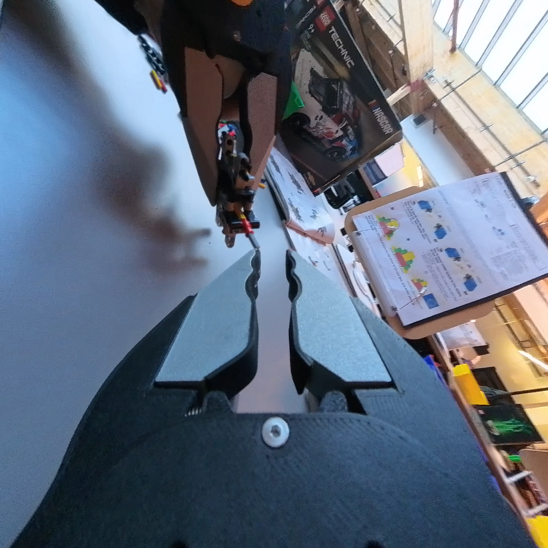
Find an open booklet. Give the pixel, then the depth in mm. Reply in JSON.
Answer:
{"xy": [302, 207], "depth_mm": 499}

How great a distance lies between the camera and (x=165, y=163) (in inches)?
9.12

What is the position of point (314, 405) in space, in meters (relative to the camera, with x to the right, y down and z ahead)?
(0.045, 0.144, 0.252)

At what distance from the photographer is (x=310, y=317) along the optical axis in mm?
85

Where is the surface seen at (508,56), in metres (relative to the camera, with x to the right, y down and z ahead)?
(4.663, -4.334, 4.572)

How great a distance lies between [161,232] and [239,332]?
0.486 feet

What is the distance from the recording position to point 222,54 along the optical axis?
0.171m

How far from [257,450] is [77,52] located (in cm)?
32.4

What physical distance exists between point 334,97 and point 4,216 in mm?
717

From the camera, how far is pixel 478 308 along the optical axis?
0.502m

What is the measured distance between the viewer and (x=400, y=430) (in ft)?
0.176

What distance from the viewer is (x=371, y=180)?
8.385 ft

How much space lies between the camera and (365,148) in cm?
58.7

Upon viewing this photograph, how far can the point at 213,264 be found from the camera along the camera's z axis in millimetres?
223

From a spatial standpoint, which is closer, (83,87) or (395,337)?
(395,337)

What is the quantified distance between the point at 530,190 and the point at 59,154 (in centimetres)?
681.8

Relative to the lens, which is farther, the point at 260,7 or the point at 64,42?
the point at 64,42

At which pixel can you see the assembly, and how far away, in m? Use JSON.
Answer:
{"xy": [237, 204], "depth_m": 0.182}

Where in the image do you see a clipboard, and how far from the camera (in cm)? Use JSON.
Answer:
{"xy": [444, 246], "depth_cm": 53.8}

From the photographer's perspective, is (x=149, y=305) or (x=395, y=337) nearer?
(x=395, y=337)
